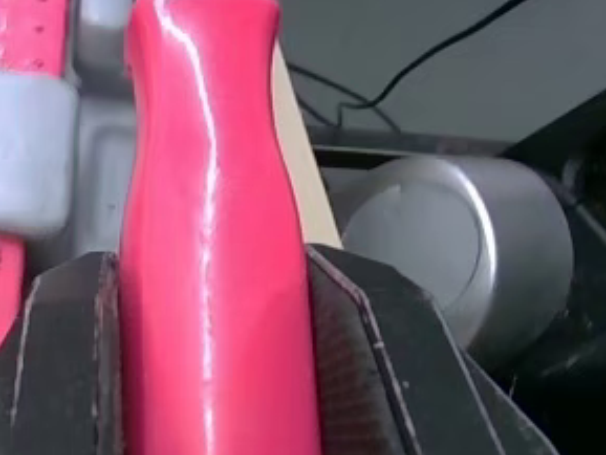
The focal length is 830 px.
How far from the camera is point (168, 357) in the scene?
77 mm

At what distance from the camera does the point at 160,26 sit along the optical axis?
0.101 meters

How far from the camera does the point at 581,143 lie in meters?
0.503

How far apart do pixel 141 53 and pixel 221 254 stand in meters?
0.033

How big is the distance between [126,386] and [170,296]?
0.010 meters

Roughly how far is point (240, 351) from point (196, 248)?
13mm

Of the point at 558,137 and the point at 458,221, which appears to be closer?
the point at 458,221

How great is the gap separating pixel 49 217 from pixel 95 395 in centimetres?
5.5

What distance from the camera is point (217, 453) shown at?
72 millimetres

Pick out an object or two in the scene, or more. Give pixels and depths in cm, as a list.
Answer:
- pink screwdriver (221, 351): 7.7 cm

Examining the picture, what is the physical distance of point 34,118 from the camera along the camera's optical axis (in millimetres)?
122

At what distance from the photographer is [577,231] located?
0.361 metres

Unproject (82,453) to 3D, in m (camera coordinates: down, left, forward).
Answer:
(0.017, 0.016, 0.058)

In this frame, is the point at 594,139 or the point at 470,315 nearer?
the point at 470,315

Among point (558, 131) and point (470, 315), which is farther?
point (558, 131)

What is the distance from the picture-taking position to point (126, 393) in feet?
0.252

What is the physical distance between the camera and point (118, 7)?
149 mm

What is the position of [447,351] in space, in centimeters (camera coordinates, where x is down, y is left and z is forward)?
(1.1, -1.2, 7.2)
